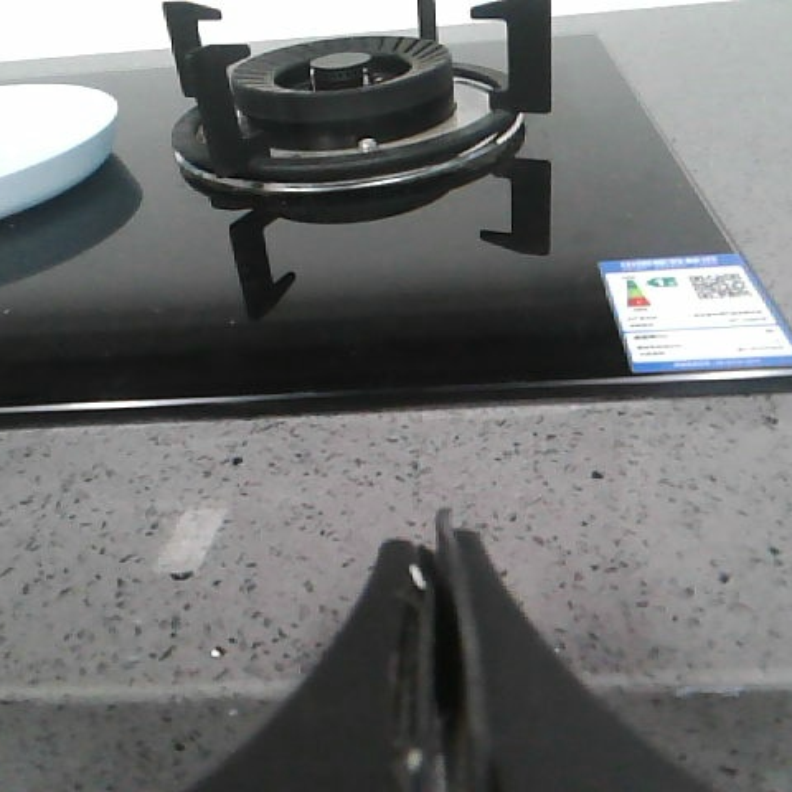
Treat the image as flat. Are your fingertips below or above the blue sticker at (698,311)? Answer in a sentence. The fingertips appear below the blue sticker at (698,311) in the image.
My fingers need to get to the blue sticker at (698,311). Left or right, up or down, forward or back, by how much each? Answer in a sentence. It's 3.1 in right, 0.2 in up and 5.4 in forward.
